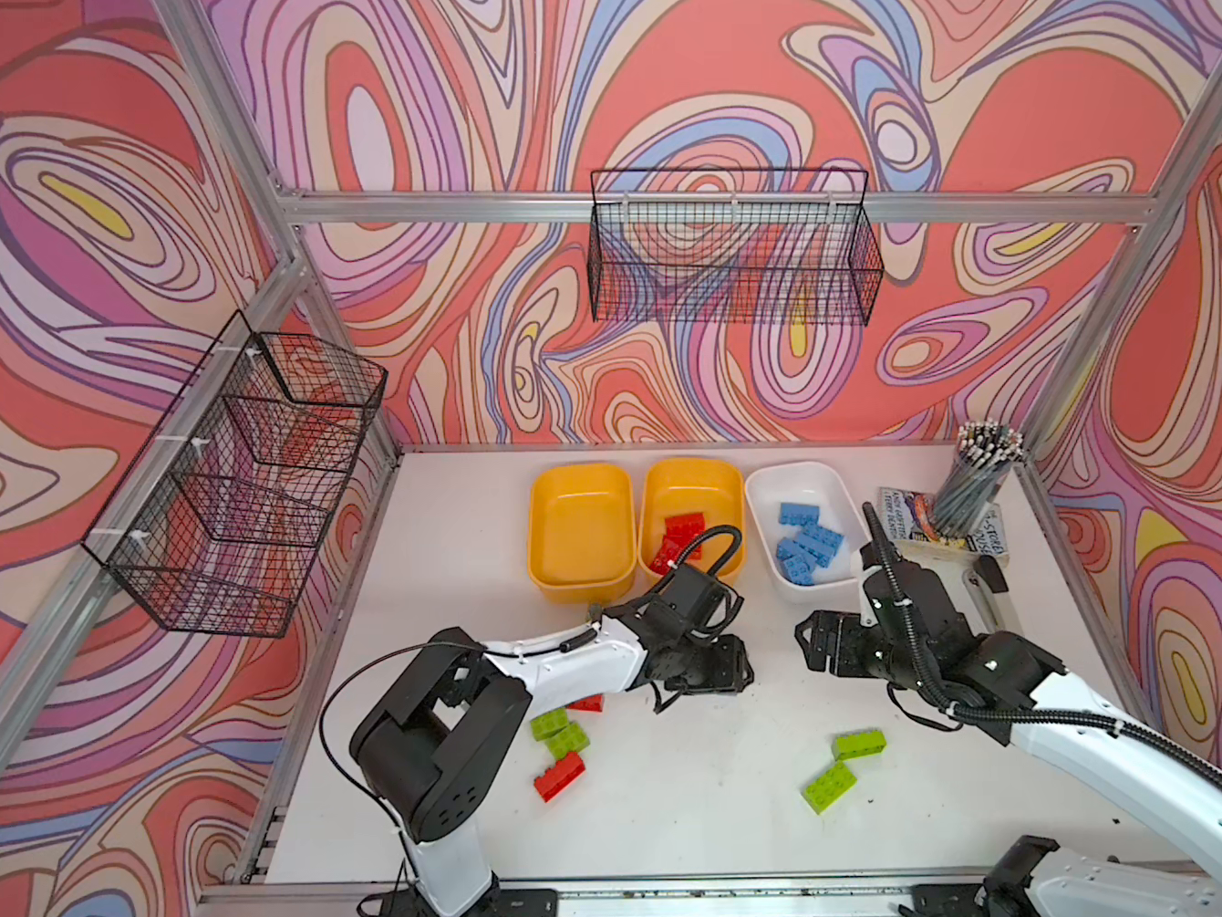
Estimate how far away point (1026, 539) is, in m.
1.117
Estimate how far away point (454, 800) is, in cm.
47.6
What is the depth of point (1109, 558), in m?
1.057
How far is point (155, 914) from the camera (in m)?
0.698
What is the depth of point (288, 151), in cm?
88.4
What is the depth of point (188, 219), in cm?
77.7
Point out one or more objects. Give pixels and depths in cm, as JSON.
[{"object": "blue lego", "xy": [788, 510], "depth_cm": 111.2}, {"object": "red lego", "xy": [556, 779], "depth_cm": 82.6}, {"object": "green lego right small", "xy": [869, 741], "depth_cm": 86.5}, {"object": "green lego", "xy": [823, 795], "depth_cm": 83.3}, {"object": "cup of pencils", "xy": [988, 449], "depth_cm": 96.6}, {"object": "green lego", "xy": [572, 739], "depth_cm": 87.0}]
